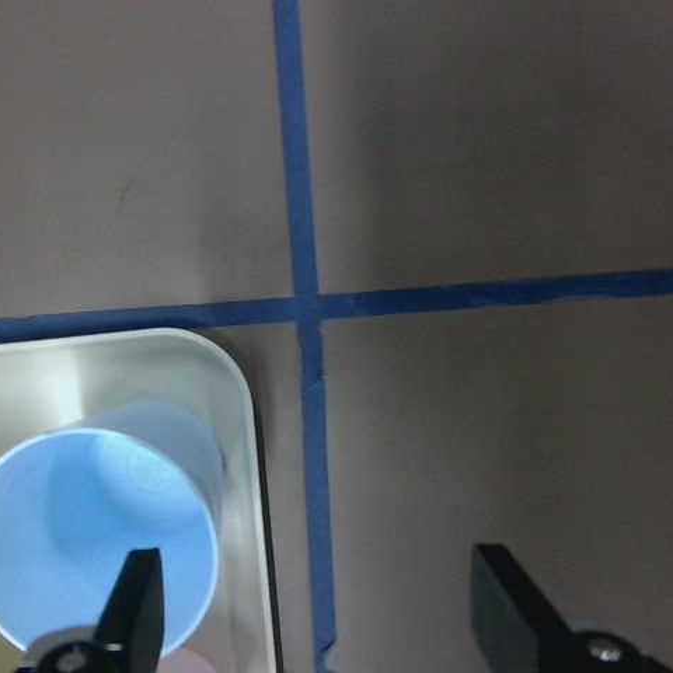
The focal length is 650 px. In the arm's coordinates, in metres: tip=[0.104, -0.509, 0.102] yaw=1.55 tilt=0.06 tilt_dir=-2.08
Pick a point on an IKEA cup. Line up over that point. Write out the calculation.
IKEA cup: pixel (103, 487)
Spot straight below the gripper: (310, 454)
Offset right in the image ≈ -0.086 m
Offset up in the image ≈ -0.012 m
Image right, in the arm's axes = (cos(yaw), sin(yaw)) = (cos(1.55), sin(1.55)) = (0.021, 1.000)
Image up, in the arm's axes = (-sin(yaw), cos(yaw)) = (-1.000, 0.021)
Move = offset right × image right + offset up × image up = -0.086 × (0.021, 1.000) + (-0.012) × (-1.000, 0.021) = (0.010, -0.086) m
Target = tip + move = (0.104, -0.509) + (0.010, -0.086) = (0.114, -0.595) m
Length of the move = √(0.010² + (-0.086)²) = 0.087 m
Lined up before the move (within 0.02 m)? 0.087 ≥ 0.02, so no
